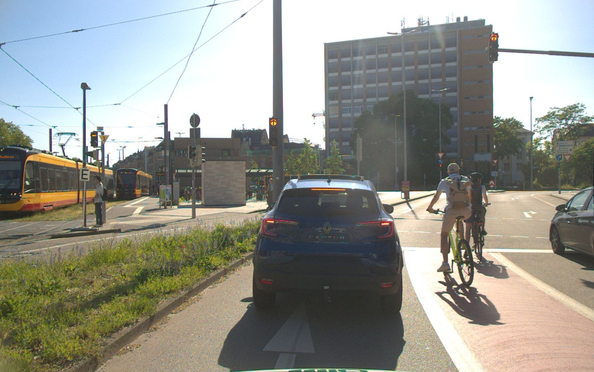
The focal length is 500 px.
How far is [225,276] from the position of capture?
26.0ft

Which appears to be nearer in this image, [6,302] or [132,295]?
[6,302]

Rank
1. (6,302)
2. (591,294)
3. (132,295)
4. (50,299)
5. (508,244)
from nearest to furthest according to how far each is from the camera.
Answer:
(6,302) < (50,299) < (132,295) < (591,294) < (508,244)

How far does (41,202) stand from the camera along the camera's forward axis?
1048 inches

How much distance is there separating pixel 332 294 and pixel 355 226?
0.75 m

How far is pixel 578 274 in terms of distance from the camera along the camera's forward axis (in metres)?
8.51

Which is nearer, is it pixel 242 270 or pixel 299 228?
pixel 299 228

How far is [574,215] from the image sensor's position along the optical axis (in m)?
10.4

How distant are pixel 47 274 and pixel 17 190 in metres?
20.8

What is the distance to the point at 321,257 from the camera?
5530 millimetres

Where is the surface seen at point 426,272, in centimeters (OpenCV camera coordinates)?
(217, 148, 869)

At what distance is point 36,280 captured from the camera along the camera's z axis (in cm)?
639

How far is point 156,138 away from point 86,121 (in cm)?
2119

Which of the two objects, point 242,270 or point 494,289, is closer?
point 494,289

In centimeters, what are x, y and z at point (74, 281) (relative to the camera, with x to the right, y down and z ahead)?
(-316, 130, 695)

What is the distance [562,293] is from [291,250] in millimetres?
4189

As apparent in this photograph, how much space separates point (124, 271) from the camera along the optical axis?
24.7ft

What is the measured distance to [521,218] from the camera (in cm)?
2063

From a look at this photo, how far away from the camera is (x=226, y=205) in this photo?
32.8 metres

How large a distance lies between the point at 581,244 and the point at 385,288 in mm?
6395

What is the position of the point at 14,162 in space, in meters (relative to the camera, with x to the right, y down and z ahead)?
(-14.35, -0.99, 24.91)

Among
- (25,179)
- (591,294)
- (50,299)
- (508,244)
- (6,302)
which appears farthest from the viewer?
(25,179)

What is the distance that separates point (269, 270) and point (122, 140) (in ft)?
53.1
